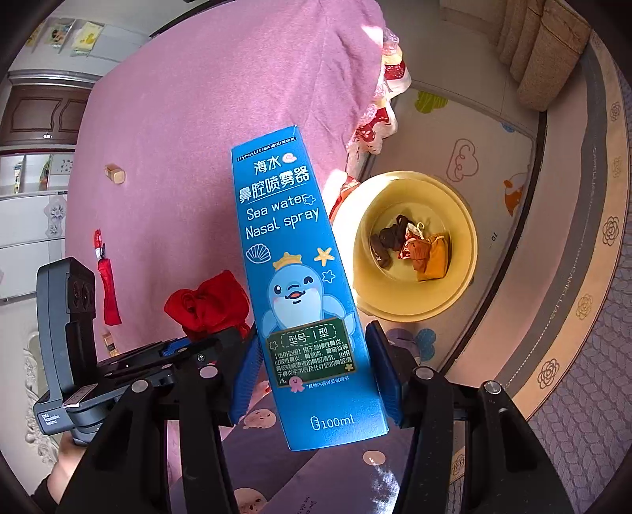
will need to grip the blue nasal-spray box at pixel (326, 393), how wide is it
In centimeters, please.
4.4 centimeters
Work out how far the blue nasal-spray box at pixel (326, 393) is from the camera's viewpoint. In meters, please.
0.092 meters
